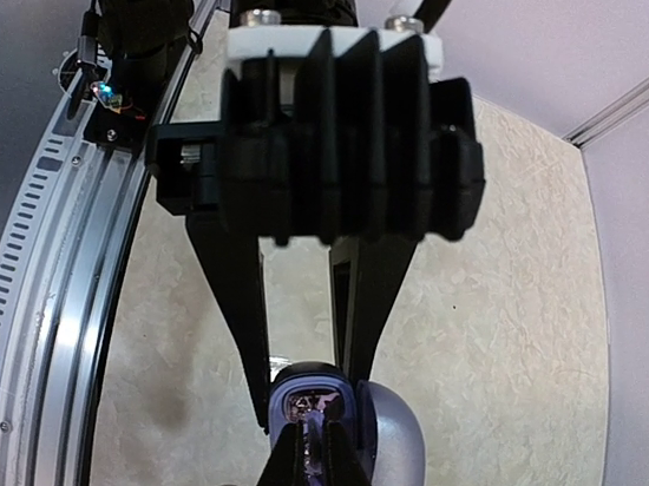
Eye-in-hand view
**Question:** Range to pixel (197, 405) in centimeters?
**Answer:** It's 33.3 cm away.

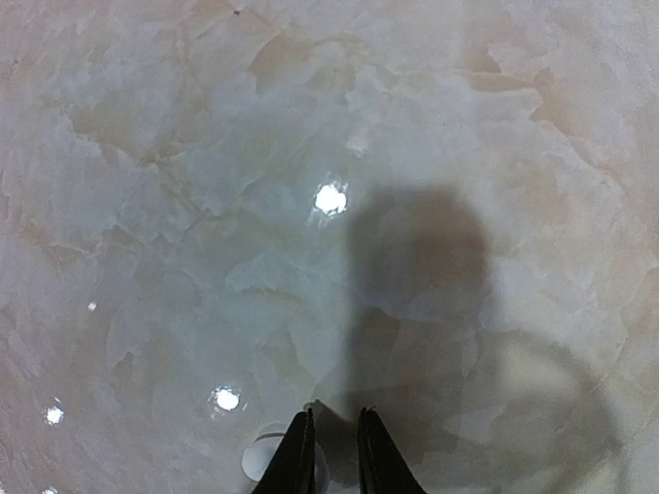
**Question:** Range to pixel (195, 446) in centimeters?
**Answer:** It's 10.2 cm away.

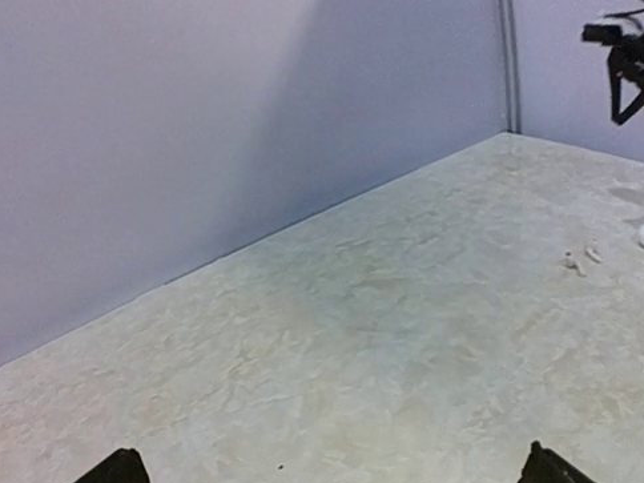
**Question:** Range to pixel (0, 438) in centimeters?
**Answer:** It's 35.3 cm away.

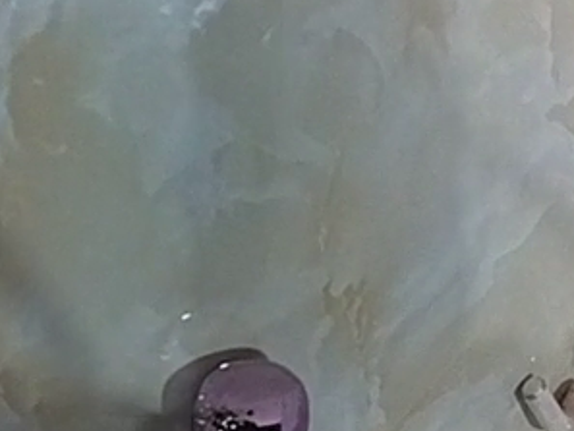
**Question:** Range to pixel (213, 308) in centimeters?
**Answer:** It's 9.9 cm away.

